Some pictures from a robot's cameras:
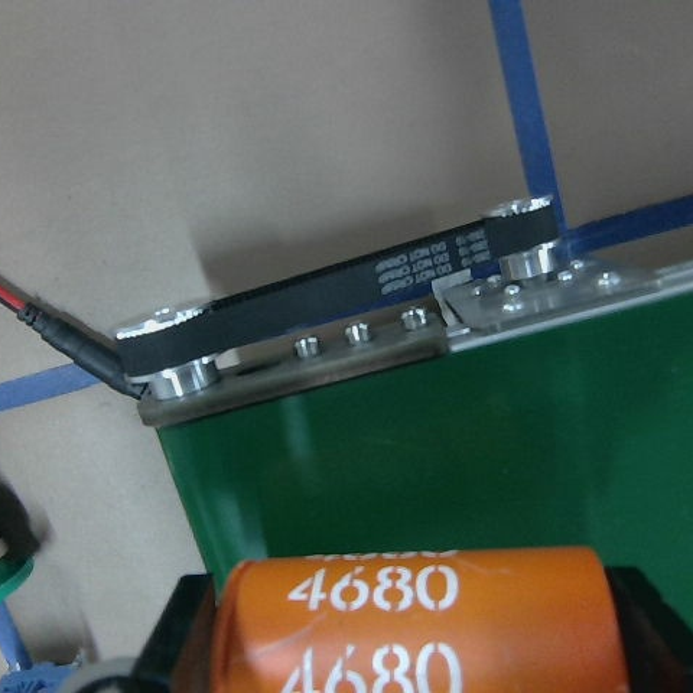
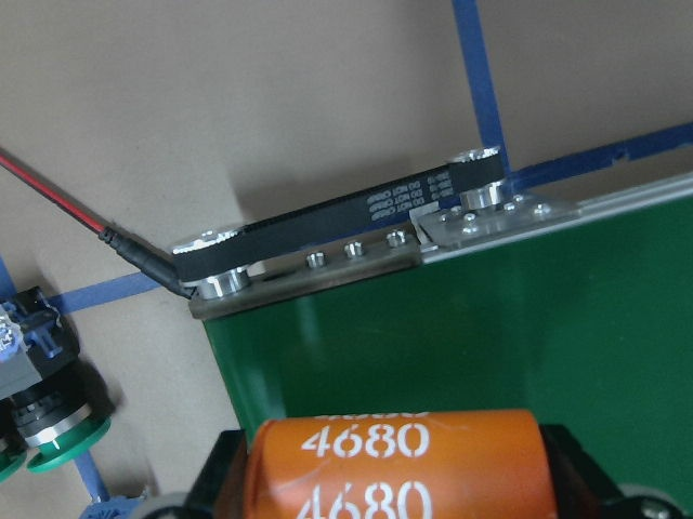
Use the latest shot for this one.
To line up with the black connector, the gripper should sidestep left.
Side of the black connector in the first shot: left.
